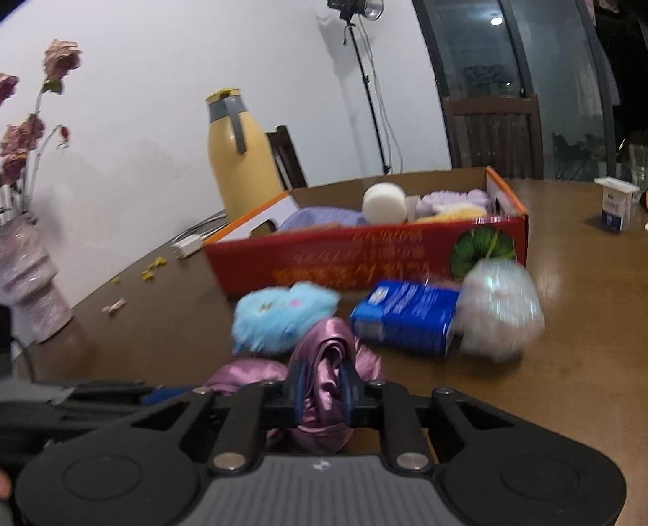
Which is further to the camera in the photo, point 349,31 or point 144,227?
point 349,31

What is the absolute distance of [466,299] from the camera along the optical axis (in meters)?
0.176

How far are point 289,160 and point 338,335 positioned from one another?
123.0 cm

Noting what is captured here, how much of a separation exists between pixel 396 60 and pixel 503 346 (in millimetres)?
1981

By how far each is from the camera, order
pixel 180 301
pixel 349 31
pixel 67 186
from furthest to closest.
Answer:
pixel 349 31 → pixel 67 186 → pixel 180 301

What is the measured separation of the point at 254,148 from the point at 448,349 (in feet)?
1.863

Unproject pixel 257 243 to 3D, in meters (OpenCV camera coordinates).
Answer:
(-0.066, -0.020, 0.306)

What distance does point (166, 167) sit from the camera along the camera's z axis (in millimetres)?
796

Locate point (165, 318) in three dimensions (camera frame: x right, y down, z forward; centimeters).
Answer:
(-20.2, 6.7, 35.6)

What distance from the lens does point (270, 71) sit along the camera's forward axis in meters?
1.214

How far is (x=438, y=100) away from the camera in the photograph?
5.361 ft

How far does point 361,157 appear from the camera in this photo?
2.016 metres

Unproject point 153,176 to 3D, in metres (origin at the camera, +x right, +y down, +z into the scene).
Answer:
(-0.476, -0.256, 0.760)

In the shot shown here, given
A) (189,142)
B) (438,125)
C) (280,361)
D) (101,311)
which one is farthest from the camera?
(438,125)

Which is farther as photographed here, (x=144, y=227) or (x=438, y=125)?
(x=438, y=125)

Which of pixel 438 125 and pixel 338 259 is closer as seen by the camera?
pixel 338 259

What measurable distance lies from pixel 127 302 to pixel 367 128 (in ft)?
6.005

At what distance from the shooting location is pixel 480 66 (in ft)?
4.893

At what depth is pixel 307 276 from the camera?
0.303 meters

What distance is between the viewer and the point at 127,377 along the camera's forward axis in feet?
0.835

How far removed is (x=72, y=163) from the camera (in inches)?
21.07

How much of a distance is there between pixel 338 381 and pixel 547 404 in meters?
0.127

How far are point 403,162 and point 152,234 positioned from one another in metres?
1.615
